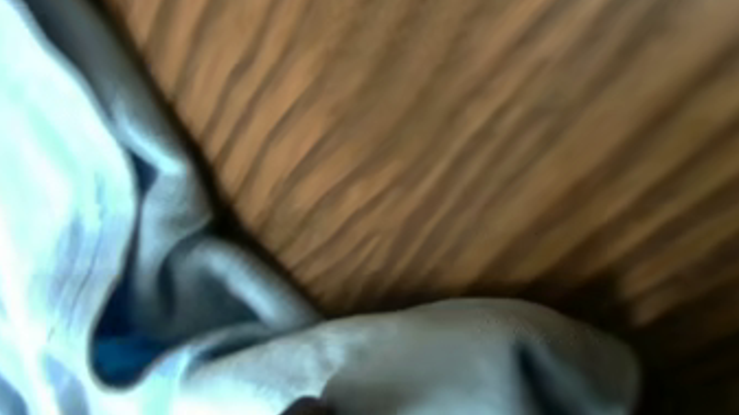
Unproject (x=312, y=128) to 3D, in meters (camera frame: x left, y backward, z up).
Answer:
(0.008, -0.109, 0.012)

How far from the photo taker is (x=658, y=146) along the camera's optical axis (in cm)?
6.7

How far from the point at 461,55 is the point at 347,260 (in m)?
0.053

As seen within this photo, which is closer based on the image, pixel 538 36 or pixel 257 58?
pixel 538 36

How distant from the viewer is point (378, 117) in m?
0.096

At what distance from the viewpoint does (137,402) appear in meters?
0.148

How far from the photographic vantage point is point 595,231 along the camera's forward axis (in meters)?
0.079

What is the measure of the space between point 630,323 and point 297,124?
58mm

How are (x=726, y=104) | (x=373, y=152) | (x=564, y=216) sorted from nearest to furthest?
(x=726, y=104)
(x=564, y=216)
(x=373, y=152)

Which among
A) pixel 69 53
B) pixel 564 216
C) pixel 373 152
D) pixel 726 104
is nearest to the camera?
pixel 726 104

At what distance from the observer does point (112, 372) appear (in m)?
0.155

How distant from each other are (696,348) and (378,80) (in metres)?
0.050

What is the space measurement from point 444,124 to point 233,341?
0.072 m

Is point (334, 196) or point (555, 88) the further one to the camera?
point (334, 196)

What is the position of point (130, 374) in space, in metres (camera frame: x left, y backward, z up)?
(0.047, -0.152, -0.033)

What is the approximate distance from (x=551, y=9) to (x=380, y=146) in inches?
1.46

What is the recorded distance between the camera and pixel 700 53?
5.9 cm

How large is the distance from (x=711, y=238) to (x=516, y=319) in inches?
1.09

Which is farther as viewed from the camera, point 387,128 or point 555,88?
point 387,128

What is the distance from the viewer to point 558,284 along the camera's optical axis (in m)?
0.088

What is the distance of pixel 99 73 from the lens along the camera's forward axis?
13.5 cm

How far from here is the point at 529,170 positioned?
8.1cm

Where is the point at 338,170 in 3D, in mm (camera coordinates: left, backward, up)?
(4, -110, 6)
